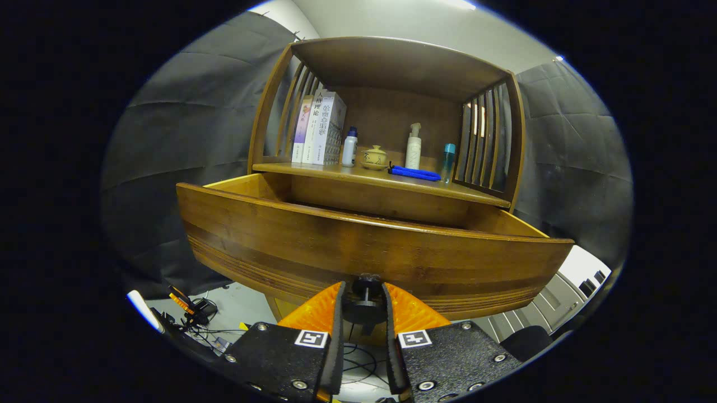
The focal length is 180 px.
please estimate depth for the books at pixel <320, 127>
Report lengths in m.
0.444 m
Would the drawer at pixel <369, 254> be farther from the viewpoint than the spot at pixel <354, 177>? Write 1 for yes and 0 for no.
0
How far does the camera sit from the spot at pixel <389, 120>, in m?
0.579 m
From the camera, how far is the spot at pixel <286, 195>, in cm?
43.9 cm
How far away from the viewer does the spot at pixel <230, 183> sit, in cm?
24.9 cm
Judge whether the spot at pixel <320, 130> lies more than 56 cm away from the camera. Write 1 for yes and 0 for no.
0
